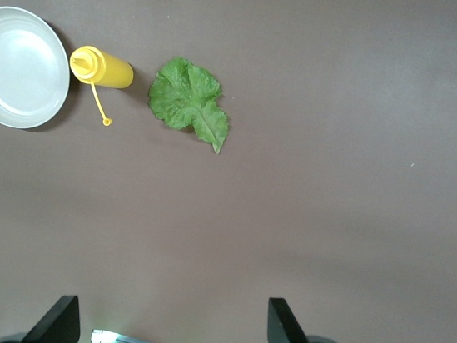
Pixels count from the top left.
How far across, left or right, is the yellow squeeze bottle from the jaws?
12.1 centimetres to the left or so.

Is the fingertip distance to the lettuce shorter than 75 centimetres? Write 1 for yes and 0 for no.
1

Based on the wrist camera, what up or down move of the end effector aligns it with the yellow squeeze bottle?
Go 18.5 centimetres up.

